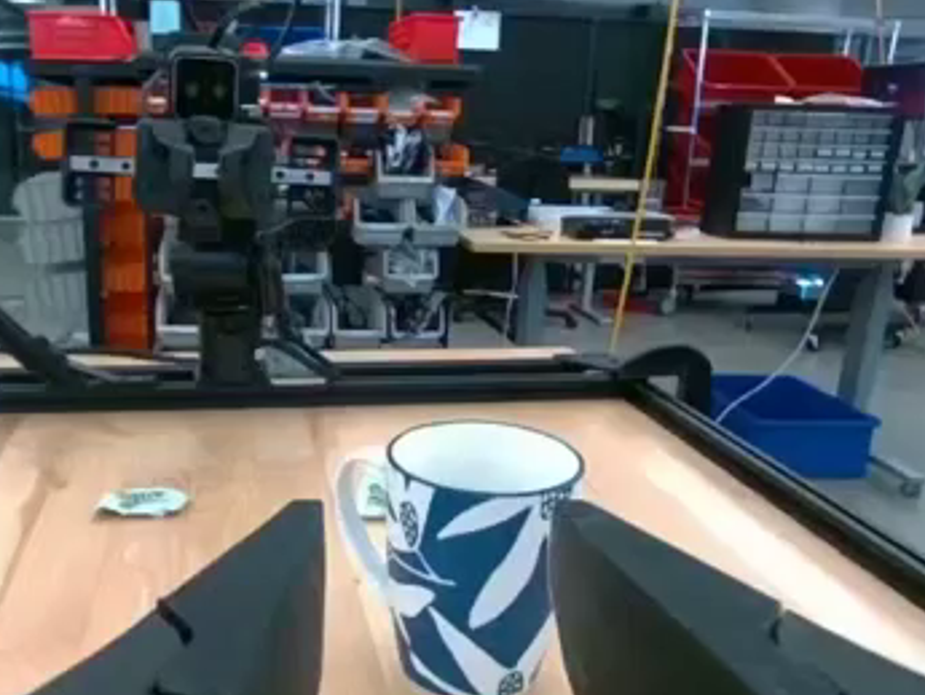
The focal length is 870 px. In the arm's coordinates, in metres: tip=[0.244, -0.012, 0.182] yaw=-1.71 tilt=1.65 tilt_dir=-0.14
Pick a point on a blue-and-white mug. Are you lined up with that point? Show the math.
Blue-and-white mug: pixel (449, 519)
Spot straight below the gripper: below the picture
Offset right in the picture ≈ 0.028 m
Offset up in the picture ≈ 0.212 m
Picture right, in the arm's axes = (cos(yaw), sin(yaw)) = (cos(-1.71), sin(-1.71)) = (-0.139, -0.990)
Picture up, in the arm's axes = (-sin(yaw), cos(yaw)) = (0.990, -0.139)
Move = offset right · picture right + offset up · picture up = 0.028 · (-0.139, -0.990) + 0.212 · (0.990, -0.139) = (0.206, -0.057) m
Target = tip + move = (0.244, -0.012) + (0.206, -0.057) = (0.450, -0.069) m
Distance to move = √(0.206² + (-0.057)²) = 0.214 m
Lined up (within 0.02 m)? 0.214 ≥ 0.02, so no
